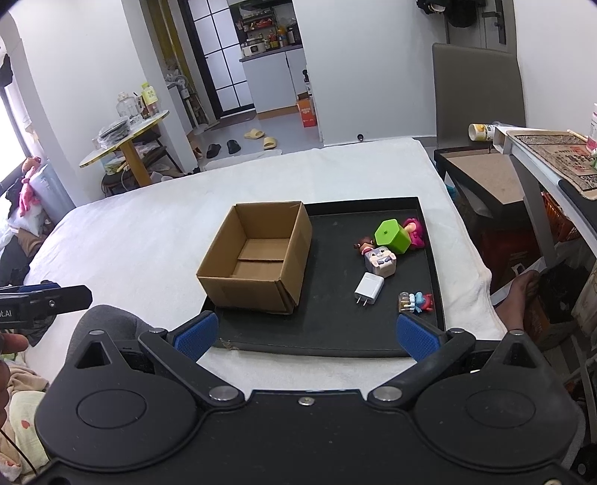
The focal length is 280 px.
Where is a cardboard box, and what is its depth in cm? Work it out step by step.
Position in the image: (253, 263)
Edges: (209, 248), (306, 259)
Span in the image = √((306 - 209)² + (259 - 248)²) = 98 px
Physical span ≈ 18.0 cm
Distance = focal length × physical span / span in the image = 280 × 18.0 / 98 = 51.4 cm
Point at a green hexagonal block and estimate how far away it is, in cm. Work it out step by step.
Position in the image: (390, 234)
Edges: (386, 246), (401, 226)
Span in the image = √((401 - 386)² + (246 - 226)²) = 25 px
Physical span ≈ 4.5 cm
Distance = focal length × physical span / span in the image = 280 × 4.5 / 25 = 50.4 cm
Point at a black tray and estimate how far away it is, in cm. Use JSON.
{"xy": [328, 324], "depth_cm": 44.7}
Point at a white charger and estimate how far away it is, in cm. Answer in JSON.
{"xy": [368, 290], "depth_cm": 45.5}
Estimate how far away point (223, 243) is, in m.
0.527
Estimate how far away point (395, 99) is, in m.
1.582
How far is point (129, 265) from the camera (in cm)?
68.7
